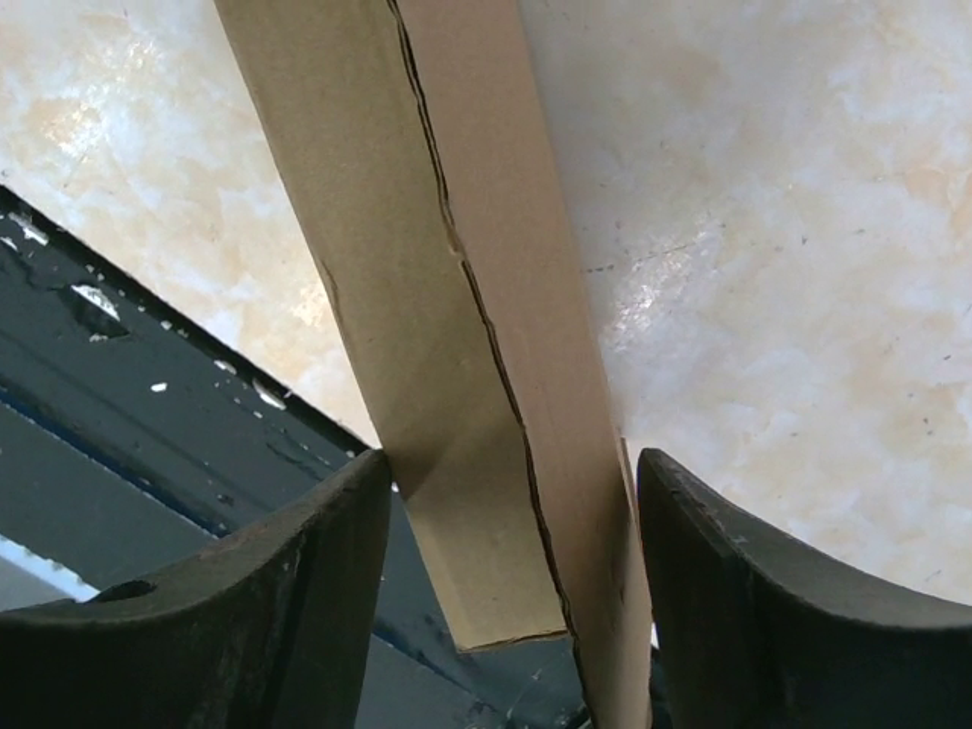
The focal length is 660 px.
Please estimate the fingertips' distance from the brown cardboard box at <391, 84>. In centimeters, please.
8.1

